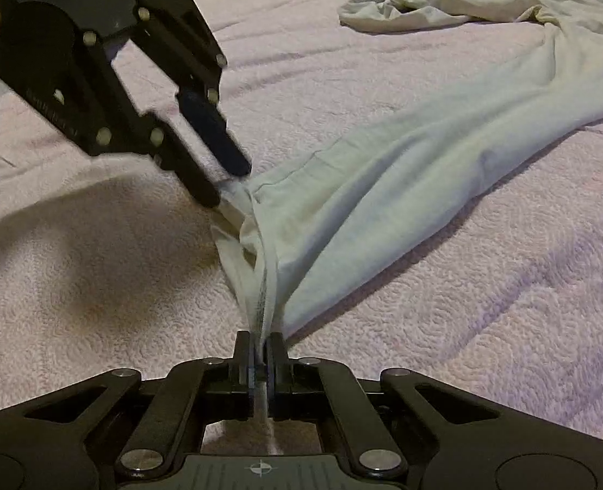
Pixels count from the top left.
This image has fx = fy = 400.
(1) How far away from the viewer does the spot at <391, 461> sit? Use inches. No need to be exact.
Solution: 2 in.
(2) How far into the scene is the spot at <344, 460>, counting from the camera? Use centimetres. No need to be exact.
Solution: 6 cm.
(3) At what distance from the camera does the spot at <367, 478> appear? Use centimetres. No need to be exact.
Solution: 6 cm.
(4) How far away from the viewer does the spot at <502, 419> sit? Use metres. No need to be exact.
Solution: 0.07 m.
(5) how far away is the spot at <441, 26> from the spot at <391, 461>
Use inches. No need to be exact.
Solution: 23 in.
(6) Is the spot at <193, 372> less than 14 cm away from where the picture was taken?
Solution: Yes.
